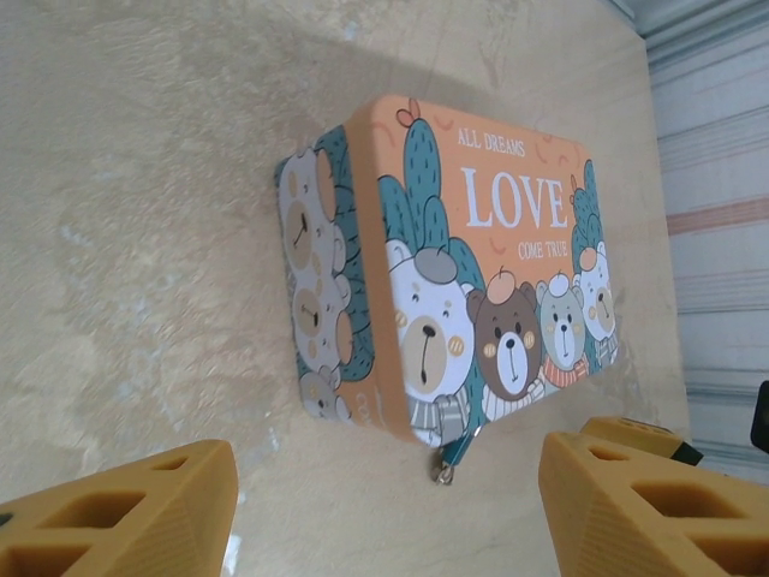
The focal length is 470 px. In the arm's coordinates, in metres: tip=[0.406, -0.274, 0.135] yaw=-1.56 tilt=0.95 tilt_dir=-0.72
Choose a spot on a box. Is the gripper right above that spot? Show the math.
Box: pixel (445, 245)
Spot straight below the gripper: (179, 422)
Offset right in the image ≈ 0.069 m
Offset up in the image ≈ 0.067 m
Image right, in the arm's axes = (cos(yaw), sin(yaw)) = (cos(-1.56), sin(-1.56)) = (0.011, -1.000)
Image up, in the arm's axes = (-sin(yaw), cos(yaw)) = (1.000, 0.011)
Move = offset right × image right + offset up × image up = 0.069 × (0.011, -1.000) + 0.067 × (1.000, 0.011) = (0.068, -0.068) m
Target = tip + move = (0.406, -0.274) + (0.068, -0.068) = (0.474, -0.342) m
Length of the move = √(0.068² + (-0.068)²) = 0.096 m
Lined up (within 0.02 m)? 0.096 ≥ 0.02, so no
